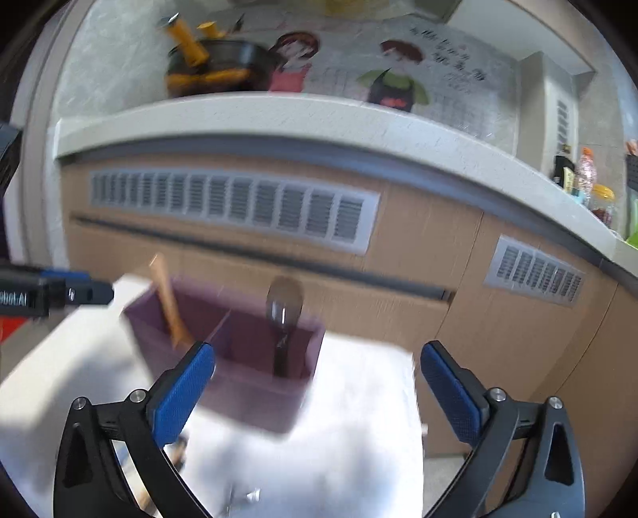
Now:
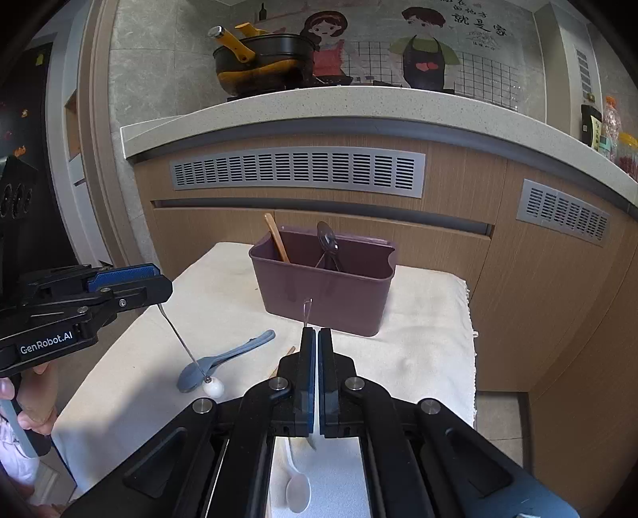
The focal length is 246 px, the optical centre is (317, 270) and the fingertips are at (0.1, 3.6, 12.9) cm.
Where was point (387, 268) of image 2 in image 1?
[304, 367]
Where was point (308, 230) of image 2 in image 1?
[204, 291]
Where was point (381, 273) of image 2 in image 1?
[296, 372]
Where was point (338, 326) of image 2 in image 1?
[236, 422]
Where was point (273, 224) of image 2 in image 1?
[161, 273]
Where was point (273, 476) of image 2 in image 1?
out of view
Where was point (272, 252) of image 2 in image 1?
[159, 310]
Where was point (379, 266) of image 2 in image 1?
[295, 361]
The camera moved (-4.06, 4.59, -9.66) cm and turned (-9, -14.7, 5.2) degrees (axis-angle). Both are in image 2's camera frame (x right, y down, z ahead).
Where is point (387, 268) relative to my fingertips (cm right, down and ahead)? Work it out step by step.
Match in image 1: (304, 367)
Lens distortion: small
Without the rotation = (304, 367) rotated by (9, 14.7, -5.2) degrees = (374, 324)
Parallax in y = 324 − 268 = 56 px
Pixels from centre = 324 − 270 = 54 px
Depth = (focal length × move down − pixels from centre × move ahead) / parallax = (246 × 4.59 − 54 × (-9.66)) / 56 = (1129.14 − (-521.64)) / 56 = 1650.78 / 56 = 29.5 cm
Right of the camera ≈ 8.7 cm
Down from the camera ≈ -0.2 cm
Offset = (right, down, depth) − fingertips = (8.7, -0.2, 29.5) − (0.1, 3.6, 12.9) = (8.6, -3.8, 16.6) cm
If I closed now, would that point be between the fingertips? no
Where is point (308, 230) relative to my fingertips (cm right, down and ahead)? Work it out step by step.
Match in image 1: (204, 291)
Lens distortion: too large to triangulate
Depth by eye ≈ 36.7 cm
Right of the camera = (x − centre x) × depth / focal length = (308 − 317) × 36.7 / 246 = -1.3 cm
Down from the camera = (y − centre y) × depth / focal length = (230 − 270) × 36.7 / 246 = -6.0 cm
Offset = (right, down, depth) − fingertips = (-1.3, -6.0, 36.7) − (0.1, 3.6, 12.9) = (-1.4, -9.6, 23.8) cm
If I closed now, would that point be between the fingertips? no
